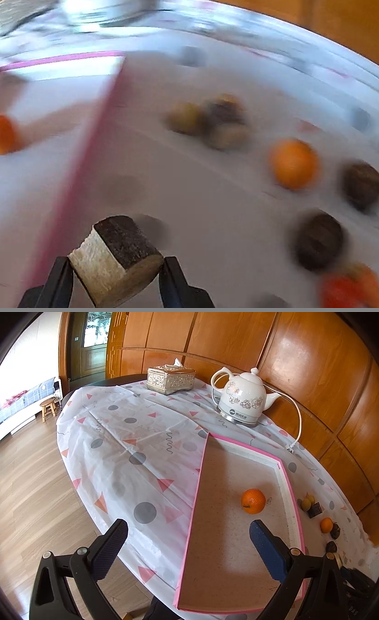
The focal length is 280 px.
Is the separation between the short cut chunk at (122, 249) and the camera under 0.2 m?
yes
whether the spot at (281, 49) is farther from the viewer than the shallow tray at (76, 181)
yes
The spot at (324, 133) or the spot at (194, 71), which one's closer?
spot at (324, 133)
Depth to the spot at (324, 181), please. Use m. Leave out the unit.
0.23
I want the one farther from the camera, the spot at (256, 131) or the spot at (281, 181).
spot at (256, 131)
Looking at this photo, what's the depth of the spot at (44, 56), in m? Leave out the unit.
0.37
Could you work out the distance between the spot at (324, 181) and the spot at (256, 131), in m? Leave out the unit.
0.08
